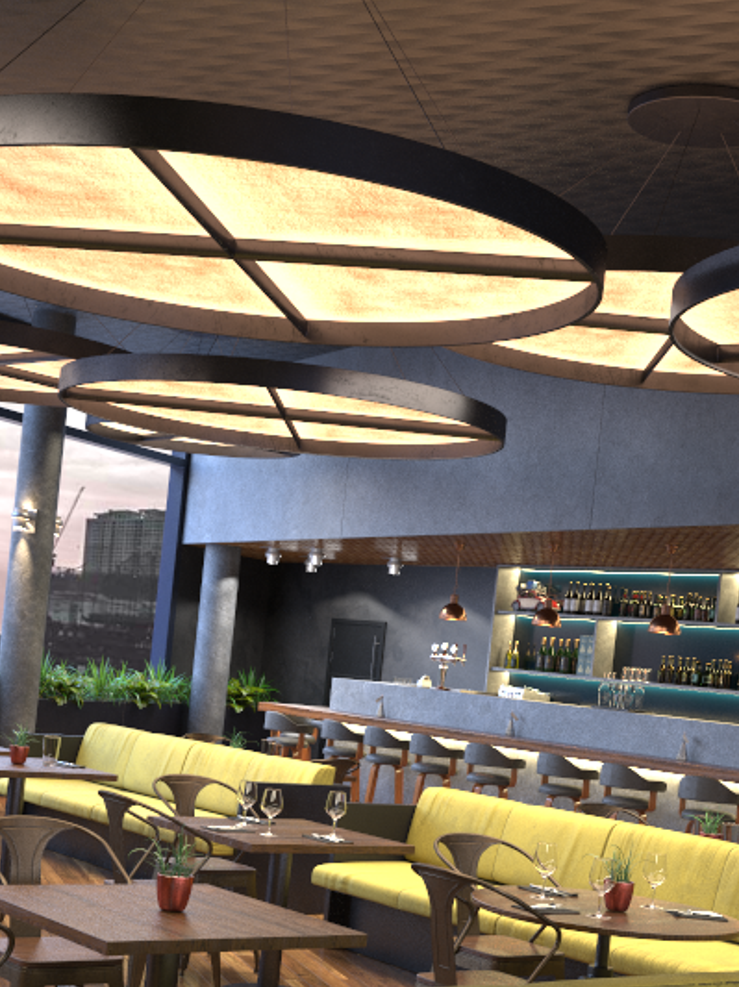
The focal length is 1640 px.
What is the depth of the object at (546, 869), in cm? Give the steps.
Edge pixels: (543, 842), (550, 897)
True size ≈ 20.8 cm
Size in pixels = √((550 − 543)² + (897 − 842)²) = 55 px
Depth = focal length × true size ÷ size in pixels = 1640 × 20.8 ÷ 55 = 620.2 cm
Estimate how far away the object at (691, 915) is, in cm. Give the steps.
Edge pixels: (661, 910), (725, 916)
True size ≈ 24.1 cm
Size in pixels = √((725 − 661)² + (916 − 910)²) = 64 px
Depth = focal length × true size ÷ size in pixels = 1640 × 24.1 ÷ 64 = 617.6 cm
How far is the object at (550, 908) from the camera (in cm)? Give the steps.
Edge pixels: (529, 907), (580, 909)
True size ≈ 18.4 cm
Size in pixels = √((580 − 529)² + (909 − 907)²) = 51 px
Depth = focal length × true size ÷ size in pixels = 1640 × 18.4 ÷ 51 = 591.7 cm
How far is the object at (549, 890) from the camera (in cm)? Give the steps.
Edge pixels: (516, 887), (580, 891)
True size ≈ 24.9 cm
Size in pixels = √((580 − 516)² + (891 − 887)²) = 64 px
Depth = focal length × true size ÷ size in pixels = 1640 × 24.9 ÷ 64 = 638.1 cm
